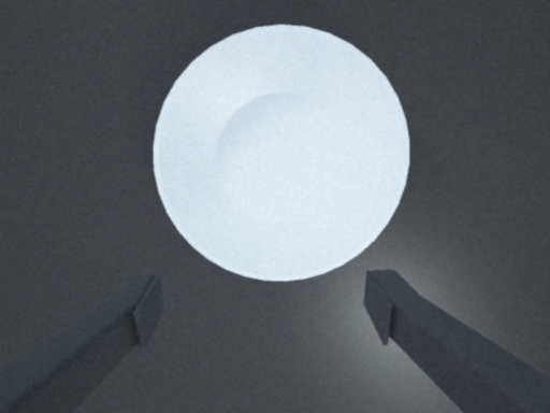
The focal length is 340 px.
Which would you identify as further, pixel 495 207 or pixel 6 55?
pixel 495 207

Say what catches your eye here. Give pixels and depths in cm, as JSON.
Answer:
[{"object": "plate", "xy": [280, 153], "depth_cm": 21.8}]

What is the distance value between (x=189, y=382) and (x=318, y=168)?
199mm

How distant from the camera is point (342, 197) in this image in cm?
22.6

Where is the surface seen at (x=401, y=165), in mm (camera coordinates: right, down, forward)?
(76, -25, 204)

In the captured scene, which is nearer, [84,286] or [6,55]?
[6,55]

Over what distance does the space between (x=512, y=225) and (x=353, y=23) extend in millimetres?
180

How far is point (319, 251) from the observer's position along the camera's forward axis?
8.86 inches

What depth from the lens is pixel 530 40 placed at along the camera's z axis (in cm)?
20.9

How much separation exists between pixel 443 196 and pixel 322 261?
0.097 meters

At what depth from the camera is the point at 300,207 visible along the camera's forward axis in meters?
0.229

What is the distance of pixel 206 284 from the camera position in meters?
0.248

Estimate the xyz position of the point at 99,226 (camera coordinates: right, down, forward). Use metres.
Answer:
(-0.120, 0.014, 0.232)

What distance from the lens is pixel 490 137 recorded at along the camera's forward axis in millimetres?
225

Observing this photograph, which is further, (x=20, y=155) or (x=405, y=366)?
(x=405, y=366)

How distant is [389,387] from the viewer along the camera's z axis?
0.283 m

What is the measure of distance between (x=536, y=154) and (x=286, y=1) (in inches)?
7.60

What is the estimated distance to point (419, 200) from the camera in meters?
0.236
